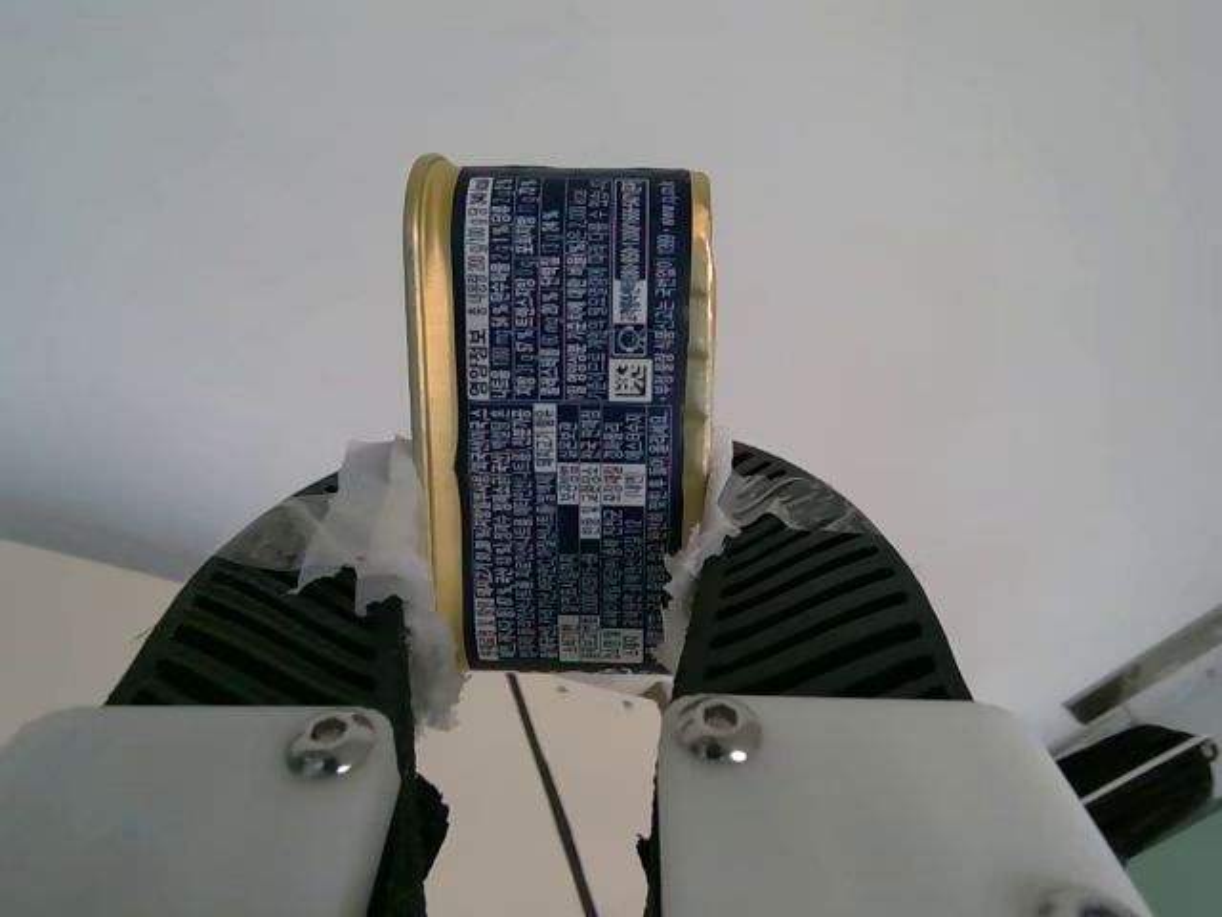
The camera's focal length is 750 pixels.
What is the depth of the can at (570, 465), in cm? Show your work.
Real size ≈ 7.7 cm
Endpoints: (558, 169), (579, 669)
Size in the image = √((579 - 558)² + (669 - 169)²) = 500 px
Depth = focal length · real size / size in the image = 750 · 7.7 / 500 = 11.6 cm
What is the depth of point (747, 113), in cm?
53.1
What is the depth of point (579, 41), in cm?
46.0
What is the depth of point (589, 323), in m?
0.110
